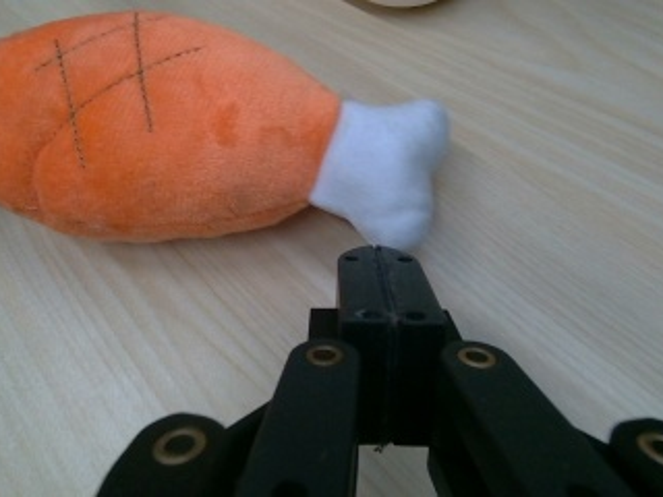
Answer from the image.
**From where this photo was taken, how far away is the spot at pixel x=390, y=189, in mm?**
Roughly 122mm

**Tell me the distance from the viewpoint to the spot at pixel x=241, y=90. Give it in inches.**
Roughly 4.7in

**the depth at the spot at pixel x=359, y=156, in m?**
Roughly 0.122m

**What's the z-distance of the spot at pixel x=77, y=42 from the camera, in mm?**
Roughly 117mm

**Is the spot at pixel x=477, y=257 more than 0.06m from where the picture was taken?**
Yep

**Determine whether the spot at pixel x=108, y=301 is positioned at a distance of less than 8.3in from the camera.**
Yep

